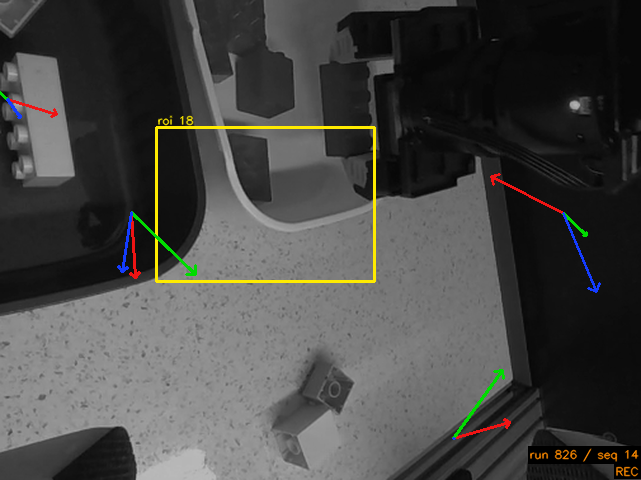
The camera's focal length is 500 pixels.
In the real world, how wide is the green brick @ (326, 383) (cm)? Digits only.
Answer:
3.9
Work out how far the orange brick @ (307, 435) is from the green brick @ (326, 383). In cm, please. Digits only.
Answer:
4.8
